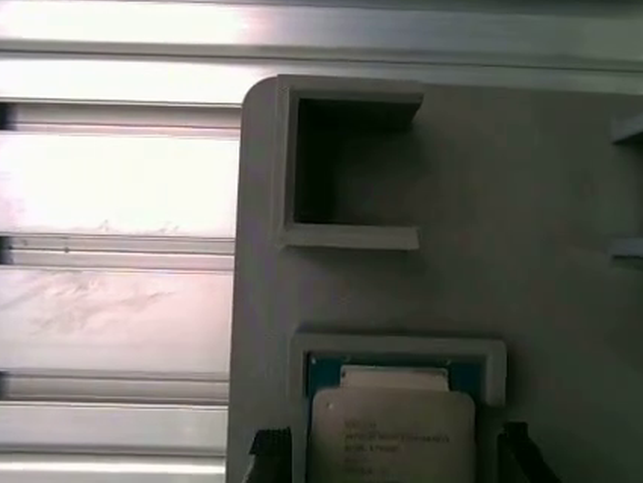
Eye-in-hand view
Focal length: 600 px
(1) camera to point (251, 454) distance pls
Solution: 14.1 cm
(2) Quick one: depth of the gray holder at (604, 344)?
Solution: 17.0 cm
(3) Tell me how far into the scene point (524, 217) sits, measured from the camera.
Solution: 17.0 cm
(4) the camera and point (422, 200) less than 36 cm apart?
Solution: yep
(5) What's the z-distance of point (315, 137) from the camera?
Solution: 17.0 cm
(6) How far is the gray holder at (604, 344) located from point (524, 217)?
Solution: 4.4 cm
